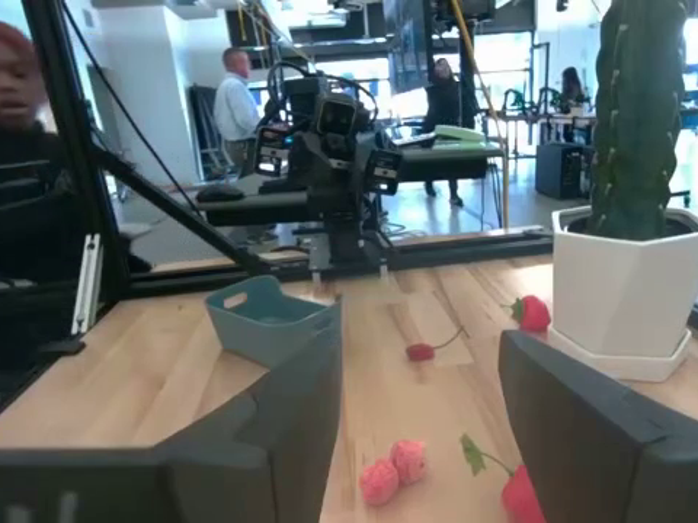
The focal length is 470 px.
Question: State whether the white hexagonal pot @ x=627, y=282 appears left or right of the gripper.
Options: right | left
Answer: right

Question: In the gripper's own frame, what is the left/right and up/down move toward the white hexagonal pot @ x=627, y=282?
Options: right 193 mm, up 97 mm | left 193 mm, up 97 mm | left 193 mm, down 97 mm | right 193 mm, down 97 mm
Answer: right 193 mm, down 97 mm

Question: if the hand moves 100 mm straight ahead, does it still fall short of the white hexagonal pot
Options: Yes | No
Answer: Yes

